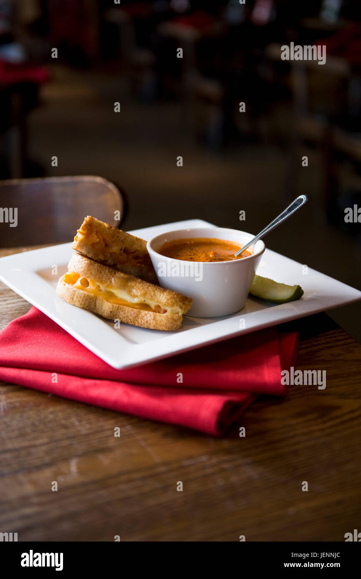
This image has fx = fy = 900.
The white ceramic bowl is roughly 9 centimetres across.
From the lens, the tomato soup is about 89 centimetres away.
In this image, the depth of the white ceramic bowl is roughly 81 centimetres.
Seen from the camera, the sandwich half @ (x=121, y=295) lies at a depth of 82 centimetres.
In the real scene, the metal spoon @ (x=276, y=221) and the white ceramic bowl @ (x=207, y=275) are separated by 10 centimetres, point to point.
